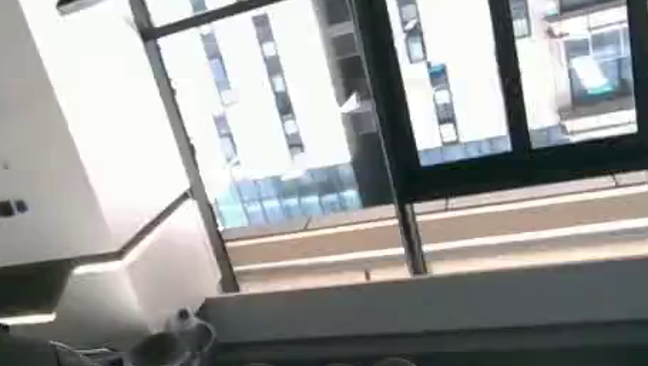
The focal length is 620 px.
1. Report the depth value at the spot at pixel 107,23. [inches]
134.6 inches.
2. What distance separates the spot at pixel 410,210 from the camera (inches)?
149.5 inches.
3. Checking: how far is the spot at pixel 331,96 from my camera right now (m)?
3.765 meters.
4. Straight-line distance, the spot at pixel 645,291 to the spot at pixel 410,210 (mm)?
1277 millimeters.
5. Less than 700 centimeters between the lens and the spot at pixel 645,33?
Yep.
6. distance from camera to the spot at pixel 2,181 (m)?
3.171 meters.
